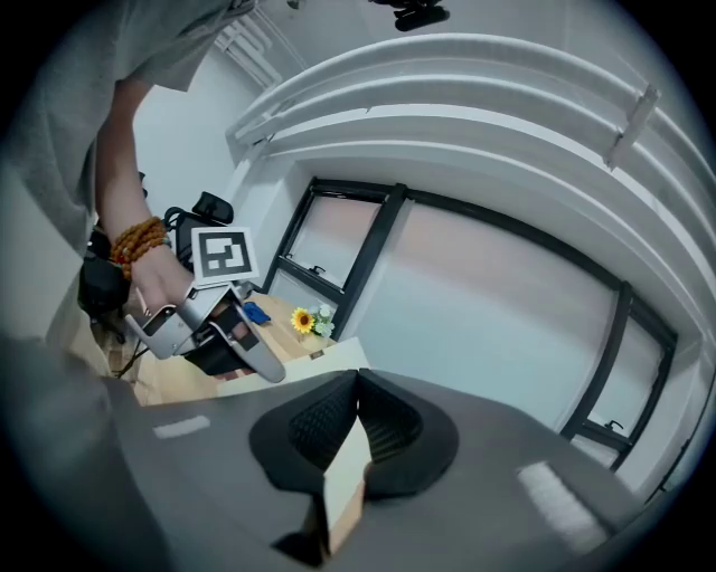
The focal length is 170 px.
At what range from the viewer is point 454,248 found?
0.917 m

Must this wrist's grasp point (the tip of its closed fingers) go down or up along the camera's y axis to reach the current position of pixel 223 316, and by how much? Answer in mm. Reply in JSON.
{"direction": "up", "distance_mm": 22}

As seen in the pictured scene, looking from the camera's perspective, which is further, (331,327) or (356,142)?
(356,142)

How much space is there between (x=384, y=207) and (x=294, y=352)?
101.2cm

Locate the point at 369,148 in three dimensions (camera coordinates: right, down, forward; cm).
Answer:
(7.8, -86.5, 88.0)

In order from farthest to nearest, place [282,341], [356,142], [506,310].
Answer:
[356,142], [506,310], [282,341]

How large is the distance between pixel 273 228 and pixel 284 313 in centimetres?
96.1

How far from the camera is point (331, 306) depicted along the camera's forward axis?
1204 millimetres

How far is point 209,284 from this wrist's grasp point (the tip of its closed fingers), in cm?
14.3

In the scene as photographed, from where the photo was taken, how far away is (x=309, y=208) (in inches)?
59.10

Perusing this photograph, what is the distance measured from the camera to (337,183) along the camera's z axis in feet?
4.330

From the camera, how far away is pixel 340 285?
1236 millimetres

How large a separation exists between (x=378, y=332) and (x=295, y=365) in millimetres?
942

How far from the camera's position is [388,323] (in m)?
1.046

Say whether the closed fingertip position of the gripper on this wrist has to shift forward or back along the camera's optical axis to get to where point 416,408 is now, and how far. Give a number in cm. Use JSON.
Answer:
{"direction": "back", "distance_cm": 4.7}

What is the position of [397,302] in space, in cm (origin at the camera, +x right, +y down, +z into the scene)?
(25.3, 10.1, 103.8)

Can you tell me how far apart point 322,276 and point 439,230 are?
0.904m

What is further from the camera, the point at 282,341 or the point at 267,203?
the point at 267,203

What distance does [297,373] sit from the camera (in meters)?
0.171

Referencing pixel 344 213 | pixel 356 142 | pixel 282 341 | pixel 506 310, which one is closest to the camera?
pixel 282 341

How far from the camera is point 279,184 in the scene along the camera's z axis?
1271mm

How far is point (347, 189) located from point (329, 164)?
240mm

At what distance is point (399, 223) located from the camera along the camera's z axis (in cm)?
108.4

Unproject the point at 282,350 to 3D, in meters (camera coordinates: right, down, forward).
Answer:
(-0.258, 0.222, 0.534)

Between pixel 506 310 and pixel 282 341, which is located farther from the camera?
pixel 506 310

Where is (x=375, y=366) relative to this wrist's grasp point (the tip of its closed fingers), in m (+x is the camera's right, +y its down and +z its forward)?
(0.125, 0.479, 0.936)

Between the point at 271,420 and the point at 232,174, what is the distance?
8.400ft
